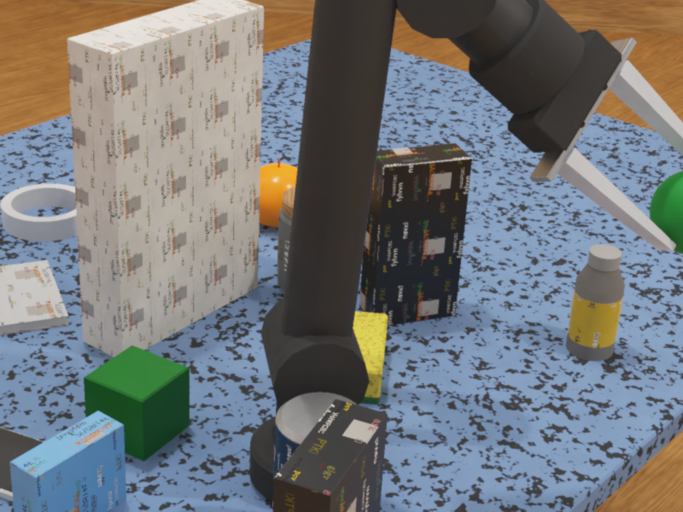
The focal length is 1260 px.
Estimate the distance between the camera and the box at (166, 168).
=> 1126 millimeters.
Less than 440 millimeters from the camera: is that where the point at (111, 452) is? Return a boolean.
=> False
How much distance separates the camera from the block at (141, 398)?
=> 1008 millimeters.
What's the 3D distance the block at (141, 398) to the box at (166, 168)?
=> 226 millimeters.
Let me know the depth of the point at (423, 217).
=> 1201 millimeters.
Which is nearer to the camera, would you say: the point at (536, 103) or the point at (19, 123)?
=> The point at (536, 103).
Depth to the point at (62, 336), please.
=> 1199 millimeters.
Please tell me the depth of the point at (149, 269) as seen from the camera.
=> 1153 millimeters.
